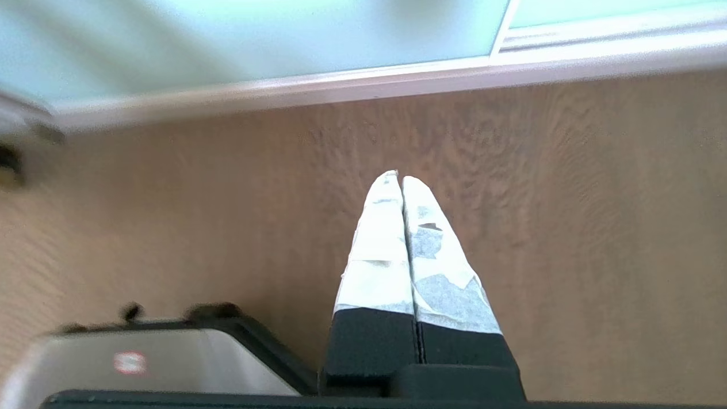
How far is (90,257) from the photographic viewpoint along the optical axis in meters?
0.726

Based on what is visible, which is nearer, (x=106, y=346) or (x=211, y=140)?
(x=106, y=346)

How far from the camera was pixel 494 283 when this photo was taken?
628mm

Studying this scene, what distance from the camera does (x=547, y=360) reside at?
609 mm

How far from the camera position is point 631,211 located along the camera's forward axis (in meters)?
0.620

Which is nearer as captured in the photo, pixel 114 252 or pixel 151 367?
pixel 151 367

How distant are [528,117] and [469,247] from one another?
0.252m

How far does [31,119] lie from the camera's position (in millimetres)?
699

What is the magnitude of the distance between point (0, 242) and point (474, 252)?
3.092ft

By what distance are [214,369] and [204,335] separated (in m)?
0.039

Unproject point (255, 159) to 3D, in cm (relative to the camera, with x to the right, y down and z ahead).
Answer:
(-20.6, -8.6, 70.9)

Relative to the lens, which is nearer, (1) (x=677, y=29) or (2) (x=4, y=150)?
(1) (x=677, y=29)

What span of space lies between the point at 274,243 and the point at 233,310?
135 mm

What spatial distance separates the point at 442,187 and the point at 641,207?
1.097ft

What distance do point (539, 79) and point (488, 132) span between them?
129mm

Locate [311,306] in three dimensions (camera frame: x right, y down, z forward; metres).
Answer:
(-0.092, 0.182, 0.657)

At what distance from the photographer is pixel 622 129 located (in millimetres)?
634

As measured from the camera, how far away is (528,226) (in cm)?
63.3

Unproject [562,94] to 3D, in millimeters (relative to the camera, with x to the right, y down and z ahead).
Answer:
(352, -195, 650)

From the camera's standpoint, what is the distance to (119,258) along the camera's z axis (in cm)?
71.8

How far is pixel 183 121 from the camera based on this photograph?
74.1cm
